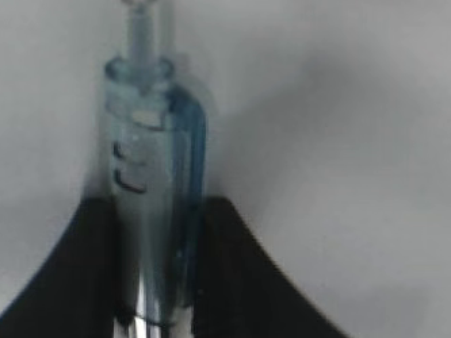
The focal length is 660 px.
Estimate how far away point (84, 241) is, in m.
0.099
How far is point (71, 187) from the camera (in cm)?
11.5
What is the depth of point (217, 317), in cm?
9.0
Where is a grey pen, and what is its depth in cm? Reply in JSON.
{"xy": [156, 119], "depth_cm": 10.2}
